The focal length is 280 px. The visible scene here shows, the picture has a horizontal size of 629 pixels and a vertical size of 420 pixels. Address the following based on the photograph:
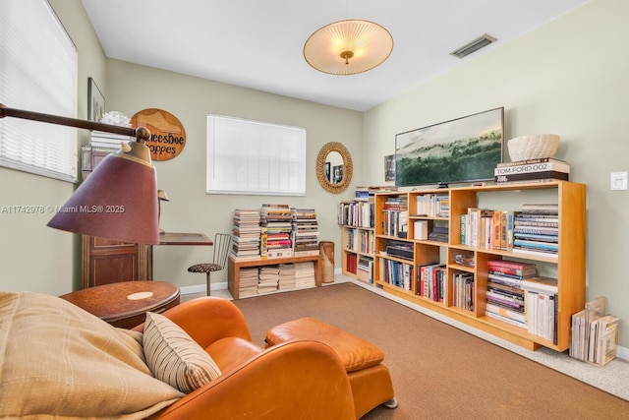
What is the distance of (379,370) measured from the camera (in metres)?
1.44

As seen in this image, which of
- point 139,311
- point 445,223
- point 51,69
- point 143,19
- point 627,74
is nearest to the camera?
point 139,311

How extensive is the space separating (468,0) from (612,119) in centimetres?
137

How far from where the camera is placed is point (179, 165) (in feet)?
10.9

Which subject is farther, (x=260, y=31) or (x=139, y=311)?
(x=260, y=31)

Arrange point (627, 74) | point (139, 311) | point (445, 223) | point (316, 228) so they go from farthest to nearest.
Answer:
point (316, 228), point (445, 223), point (627, 74), point (139, 311)

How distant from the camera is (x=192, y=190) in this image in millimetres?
3395

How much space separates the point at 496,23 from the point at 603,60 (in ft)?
2.71

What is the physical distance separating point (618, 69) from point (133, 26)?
3.86 meters

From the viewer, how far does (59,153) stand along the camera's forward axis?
5.94 feet

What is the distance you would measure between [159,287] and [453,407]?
5.83 feet

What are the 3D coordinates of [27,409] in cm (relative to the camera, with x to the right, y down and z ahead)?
(-52, 36, 51)

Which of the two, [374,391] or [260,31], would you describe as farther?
[260,31]

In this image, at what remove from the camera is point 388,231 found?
3.56m

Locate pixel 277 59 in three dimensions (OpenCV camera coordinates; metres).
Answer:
(-0.39, -1.59, 2.98)

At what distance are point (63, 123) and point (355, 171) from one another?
4.12 metres

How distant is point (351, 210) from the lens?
4137 mm

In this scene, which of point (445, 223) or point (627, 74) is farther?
point (445, 223)

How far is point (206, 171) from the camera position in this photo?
11.4 ft

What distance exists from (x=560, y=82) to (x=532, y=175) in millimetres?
886

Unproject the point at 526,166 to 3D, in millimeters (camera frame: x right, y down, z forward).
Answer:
(1648, -336, 2191)

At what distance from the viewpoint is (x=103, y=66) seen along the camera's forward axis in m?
2.89

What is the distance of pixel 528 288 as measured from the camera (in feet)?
7.13
